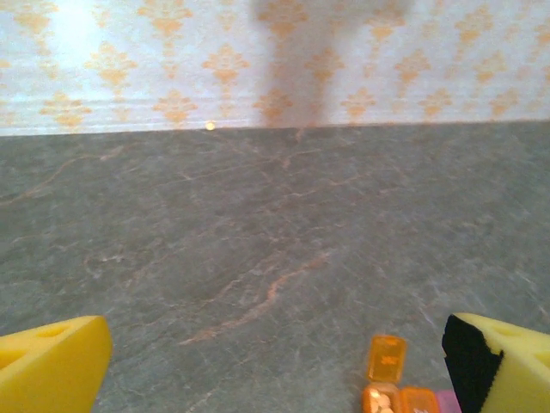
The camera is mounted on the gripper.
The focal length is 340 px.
Input: Find the depth of the surface at <522, 261>.
Output: Depth: 40.8 centimetres.
Input: Which would the camera see as farther away: the surface at <254, 323> or the surface at <134, 39>?
Output: That would be the surface at <134, 39>.
Input: Tell me the depth offset from the surface at <298, 293> to the surface at <116, 70>.
Output: 7.8 centimetres more distance.
Input: Using depth, how far is the surface at <543, 267> from the surface at <134, 39>?
Output: About 56.6 centimetres apart.
Input: am i right that the surface at <543, 267> is further from camera than the surface at <112, 278>
Return a boolean.
Output: true
Input: Checking: how far is the surface at <522, 261> from the surface at <112, 278>?
Output: 47.1 centimetres or so.
